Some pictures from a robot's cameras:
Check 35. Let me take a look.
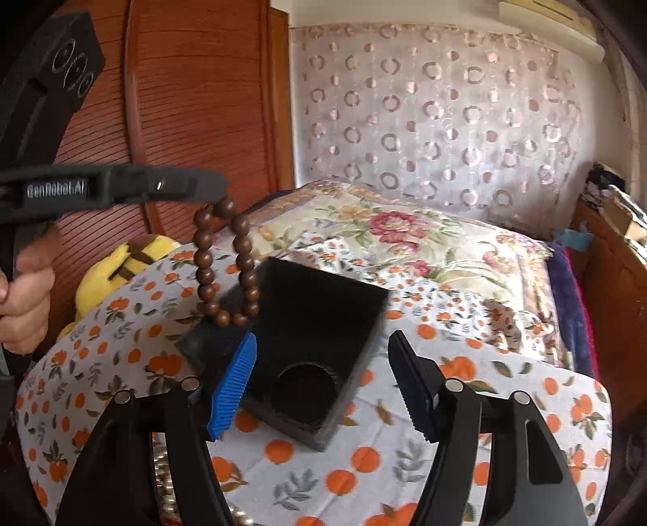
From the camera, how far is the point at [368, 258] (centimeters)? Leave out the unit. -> 84.1
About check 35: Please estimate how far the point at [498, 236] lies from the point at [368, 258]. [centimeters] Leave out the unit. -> 67.1
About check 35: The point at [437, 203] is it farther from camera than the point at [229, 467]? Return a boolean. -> true
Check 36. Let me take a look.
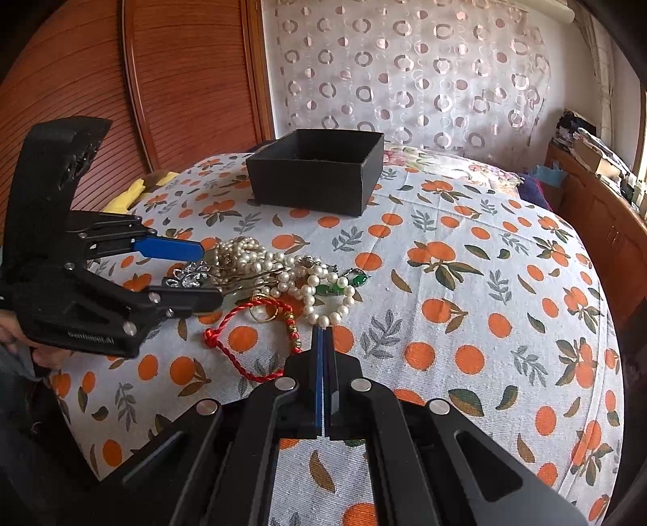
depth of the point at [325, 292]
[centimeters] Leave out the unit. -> 17.6
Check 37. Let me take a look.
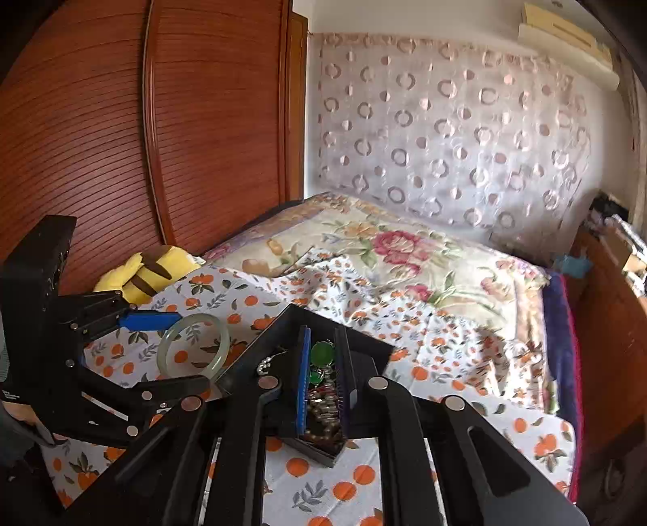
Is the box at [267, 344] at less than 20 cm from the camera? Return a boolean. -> false
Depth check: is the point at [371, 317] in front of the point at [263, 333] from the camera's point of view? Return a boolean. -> false
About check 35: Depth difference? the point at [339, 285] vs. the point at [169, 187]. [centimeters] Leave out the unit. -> 11.9
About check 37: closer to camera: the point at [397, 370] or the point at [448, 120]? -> point at [397, 370]
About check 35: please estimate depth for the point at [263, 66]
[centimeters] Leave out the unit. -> 89.3
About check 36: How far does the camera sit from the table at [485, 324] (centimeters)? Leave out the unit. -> 14.6
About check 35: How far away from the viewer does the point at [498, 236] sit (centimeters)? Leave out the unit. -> 93.0
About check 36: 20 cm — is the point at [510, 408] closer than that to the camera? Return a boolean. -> true
